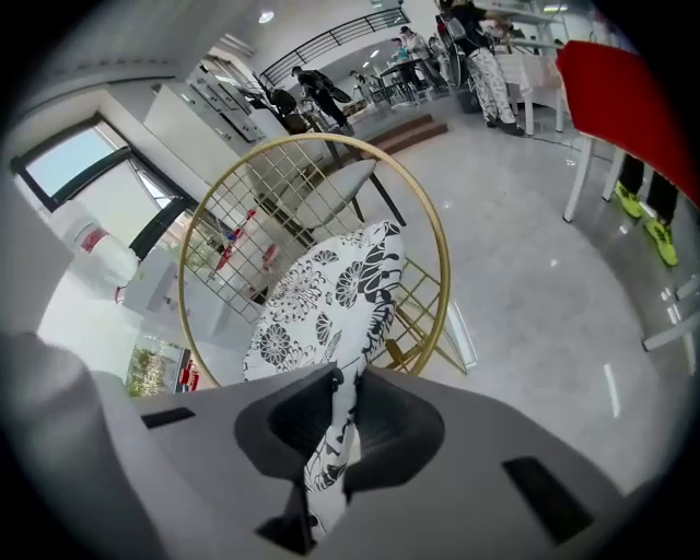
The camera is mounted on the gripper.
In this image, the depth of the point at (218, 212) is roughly 1.255 m.
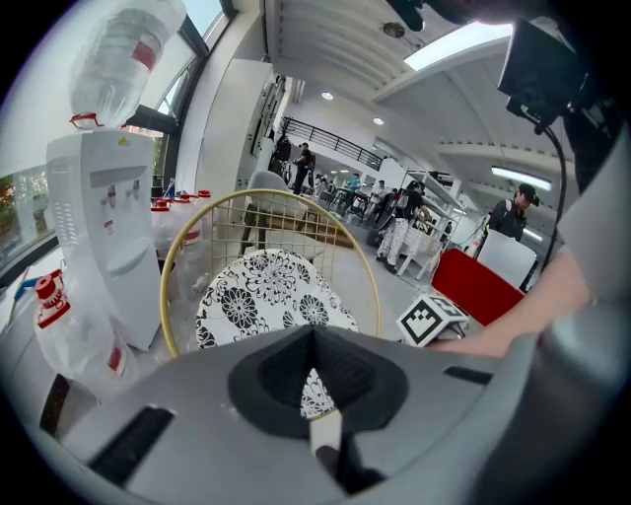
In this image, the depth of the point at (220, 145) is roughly 1.027 m.
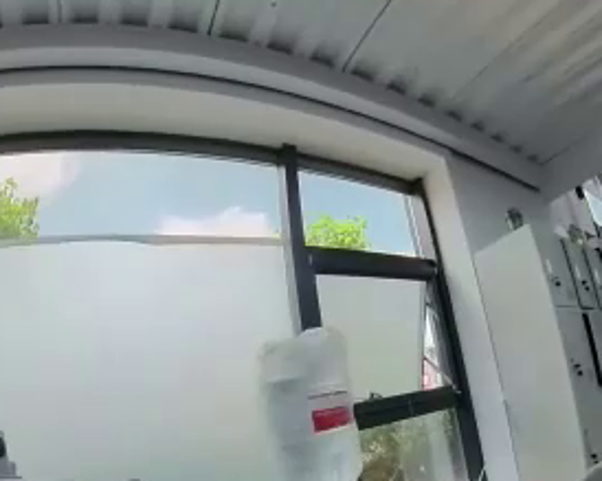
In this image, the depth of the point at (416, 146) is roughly 2.023 m.
